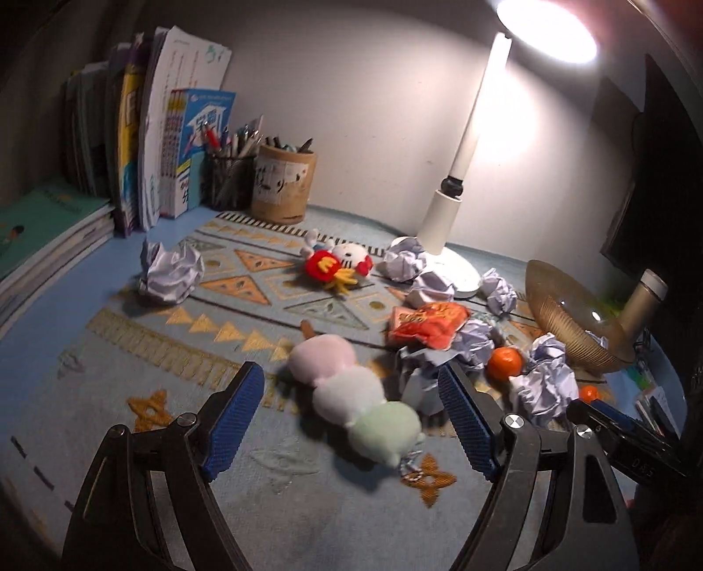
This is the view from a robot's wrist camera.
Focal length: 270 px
**Question:** Is the patterned mat at column 185, row 352 less than 7.7 centimeters away from where the picture was taken? Return a boolean.
**Answer:** False

**Question:** Which object, the spot at column 509, row 407 or the spot at column 432, row 276, has more distance to the camera?
**Answer:** The spot at column 432, row 276.

**Question:** So how far away from us is the spot at column 322, row 422 in this picture?
**Answer:** 17.5 centimeters.

**Question:** What's the camera's distance to the spot at column 525, row 358?
**Answer:** 23.5 centimeters.

